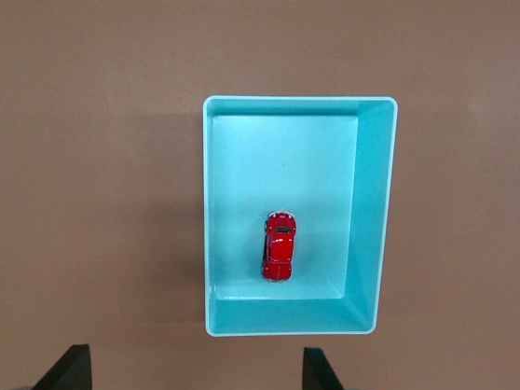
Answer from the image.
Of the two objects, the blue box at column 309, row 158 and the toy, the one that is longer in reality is the blue box.
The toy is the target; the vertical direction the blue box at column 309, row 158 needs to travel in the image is down.
